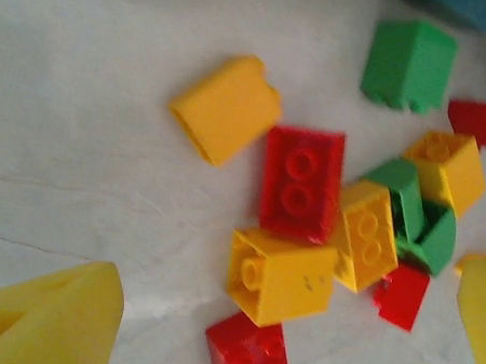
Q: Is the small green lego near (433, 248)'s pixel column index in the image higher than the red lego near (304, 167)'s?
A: Yes
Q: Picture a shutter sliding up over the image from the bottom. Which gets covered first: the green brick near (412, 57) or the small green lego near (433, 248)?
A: The small green lego
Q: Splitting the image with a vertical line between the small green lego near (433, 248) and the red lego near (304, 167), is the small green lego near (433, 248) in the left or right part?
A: Right
